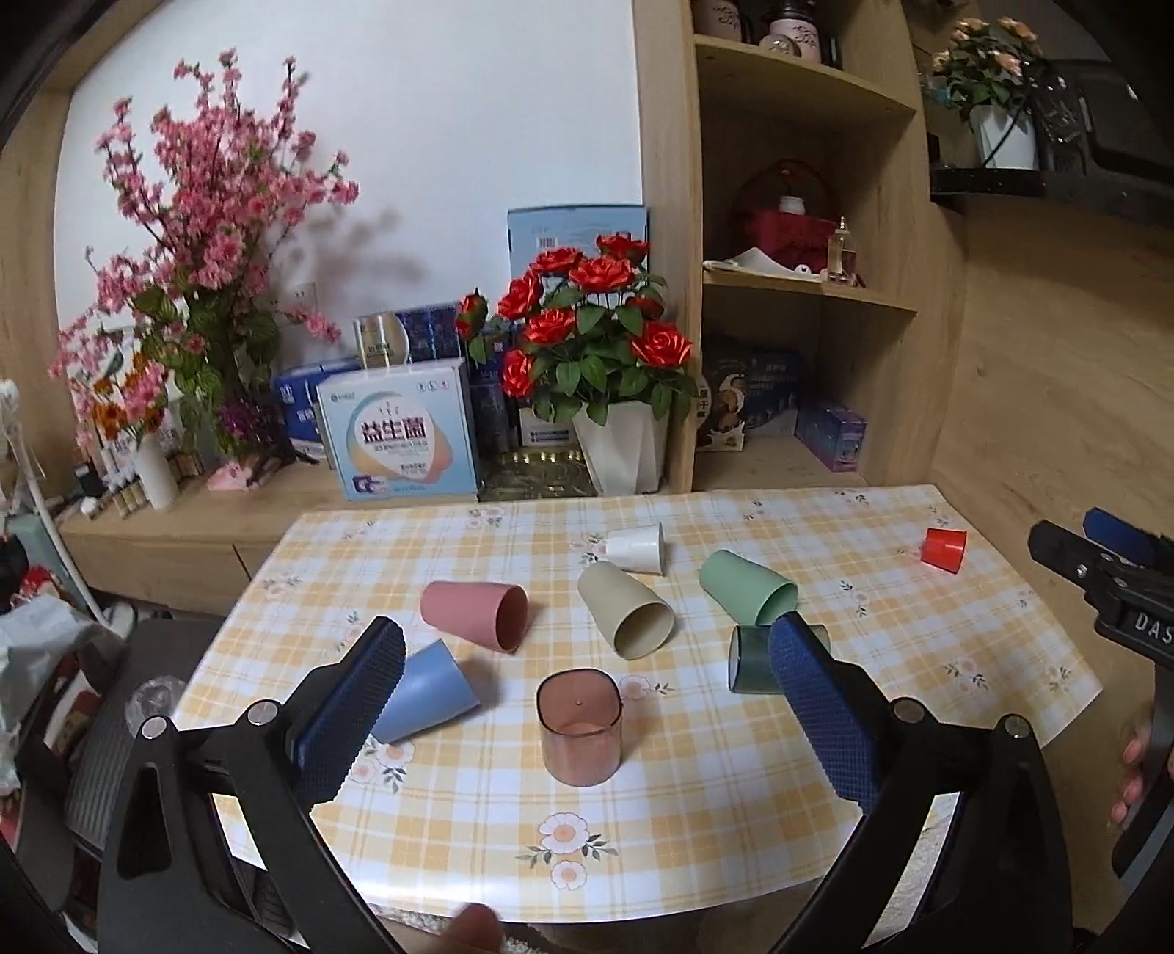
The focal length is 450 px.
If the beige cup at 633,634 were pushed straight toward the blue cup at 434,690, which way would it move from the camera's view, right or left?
Left

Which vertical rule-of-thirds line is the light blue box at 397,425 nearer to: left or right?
Left

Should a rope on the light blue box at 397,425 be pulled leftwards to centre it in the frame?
No

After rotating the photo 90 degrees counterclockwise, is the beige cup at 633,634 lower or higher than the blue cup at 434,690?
Higher

